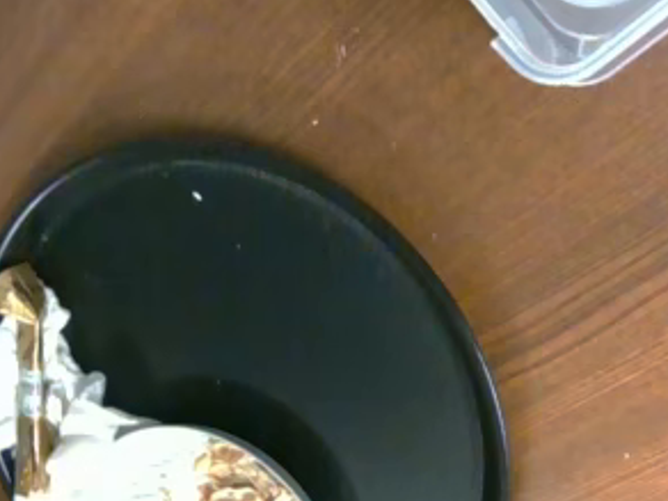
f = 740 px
Between the surface at x=467, y=211 and the surface at x=271, y=74, what's the distance?
roughly 12.6 cm
Between the surface at x=282, y=255 and the surface at x=538, y=337, what's the distance?
roughly 14.3 cm
Between the surface at x=94, y=69 and the surface at x=252, y=390, what's the distance?
roughly 21.0 cm
Looking at this photo, is the surface at x=467, y=211 farther from the camera than the surface at x=252, y=390? (Y/N)
N
Tell which is farther away: the surface at x=94, y=69 or the surface at x=538, y=337.
the surface at x=94, y=69
What's the z-distance of the surface at x=282, y=255 from the camera?
roughly 41.4 cm
Estimate how far from the lens the surface at x=369, y=438 is.
roughly 41.9 cm
